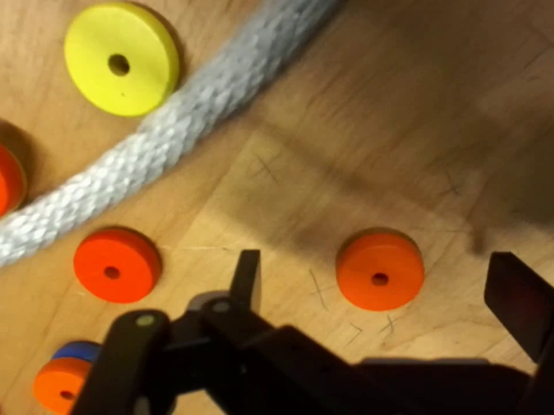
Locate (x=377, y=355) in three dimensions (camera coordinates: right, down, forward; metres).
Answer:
(0.052, 0.076, 0.215)

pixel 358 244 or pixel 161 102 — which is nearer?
pixel 161 102

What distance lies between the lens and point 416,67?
0.143 metres

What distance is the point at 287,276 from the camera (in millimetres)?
193

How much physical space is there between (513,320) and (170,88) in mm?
140

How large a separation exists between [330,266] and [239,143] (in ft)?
0.224

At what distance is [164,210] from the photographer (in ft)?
0.600

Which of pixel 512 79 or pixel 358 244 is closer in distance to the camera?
pixel 512 79

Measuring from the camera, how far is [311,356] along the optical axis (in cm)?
8.8

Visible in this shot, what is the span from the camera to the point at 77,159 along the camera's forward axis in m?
0.176

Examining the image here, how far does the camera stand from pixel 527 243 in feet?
0.562

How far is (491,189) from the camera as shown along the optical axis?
0.531 ft

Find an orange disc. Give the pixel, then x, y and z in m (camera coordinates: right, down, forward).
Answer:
(380, 270), at (0.043, 0.026, 0.174)

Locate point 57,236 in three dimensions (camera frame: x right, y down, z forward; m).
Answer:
(-0.091, 0.012, 0.181)

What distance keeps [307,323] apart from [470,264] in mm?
80

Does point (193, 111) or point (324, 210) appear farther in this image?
point (324, 210)

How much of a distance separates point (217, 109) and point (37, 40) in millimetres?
70

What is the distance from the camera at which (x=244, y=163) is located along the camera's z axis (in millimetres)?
168
